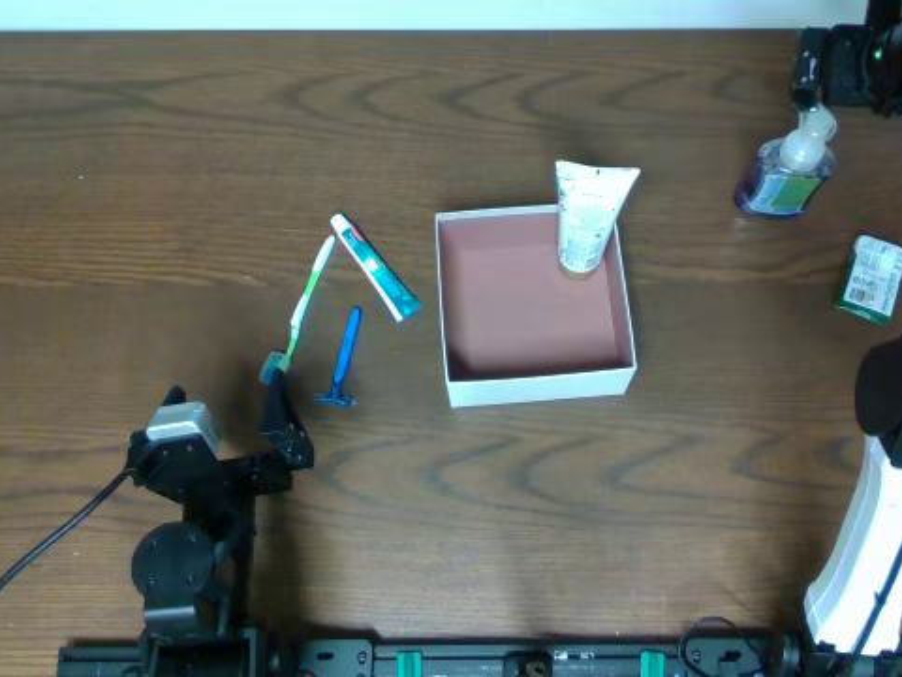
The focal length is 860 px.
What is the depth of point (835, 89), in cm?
70.7
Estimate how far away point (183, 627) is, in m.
0.605
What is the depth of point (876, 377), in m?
0.578
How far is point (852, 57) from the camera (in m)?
0.705
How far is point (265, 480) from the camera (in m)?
0.714
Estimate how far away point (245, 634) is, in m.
0.653
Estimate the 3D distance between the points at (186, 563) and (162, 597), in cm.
2.6
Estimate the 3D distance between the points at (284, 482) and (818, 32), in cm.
58.8
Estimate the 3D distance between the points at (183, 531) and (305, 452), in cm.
14.5
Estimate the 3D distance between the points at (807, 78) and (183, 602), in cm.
64.0
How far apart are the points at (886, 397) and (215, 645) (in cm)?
51.3
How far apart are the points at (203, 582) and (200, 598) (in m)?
0.013
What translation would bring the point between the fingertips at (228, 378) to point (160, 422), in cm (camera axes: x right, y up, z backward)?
-4.8, -3.5, 3.3
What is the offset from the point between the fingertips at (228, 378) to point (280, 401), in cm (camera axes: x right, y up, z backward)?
5.6, -1.7, 4.1
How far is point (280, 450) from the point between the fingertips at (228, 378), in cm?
9.8
